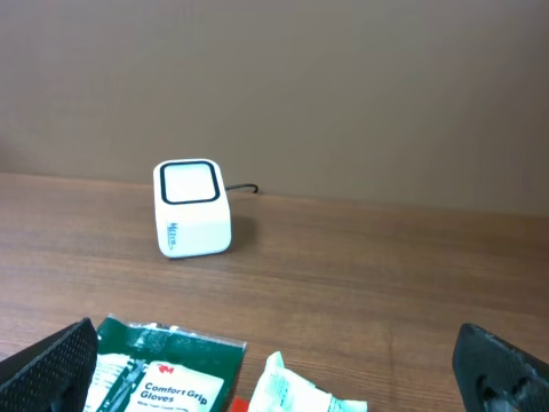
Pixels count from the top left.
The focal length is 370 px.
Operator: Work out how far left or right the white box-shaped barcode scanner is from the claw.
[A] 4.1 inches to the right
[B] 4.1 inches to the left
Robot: B
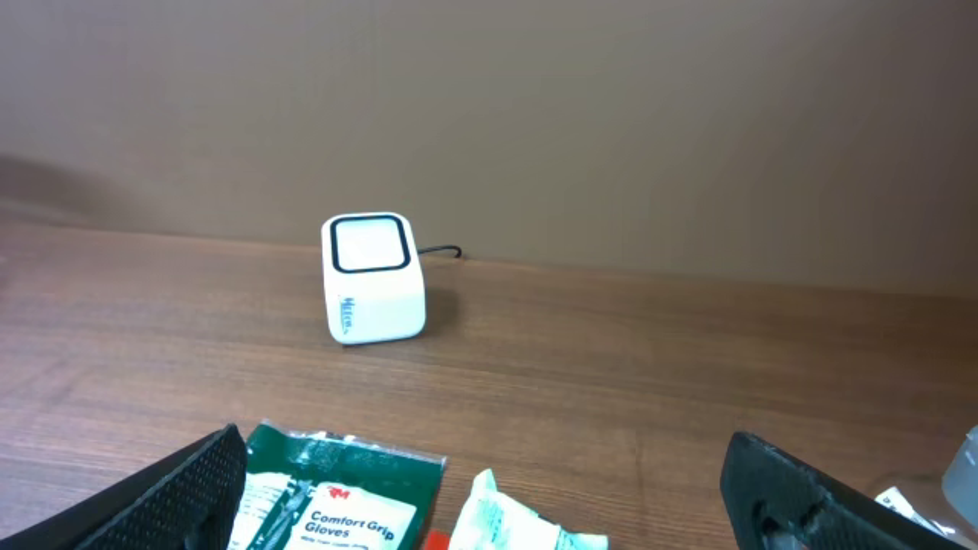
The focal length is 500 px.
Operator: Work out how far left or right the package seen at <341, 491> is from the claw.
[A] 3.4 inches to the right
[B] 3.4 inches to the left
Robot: B
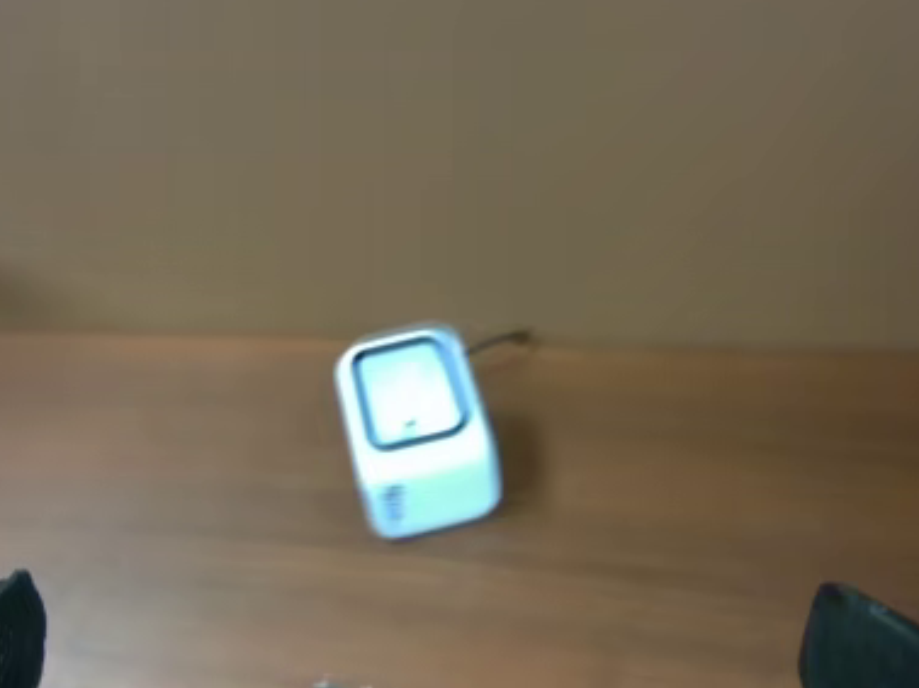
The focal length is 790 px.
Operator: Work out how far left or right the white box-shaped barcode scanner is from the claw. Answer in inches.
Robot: 0.3 inches to the left
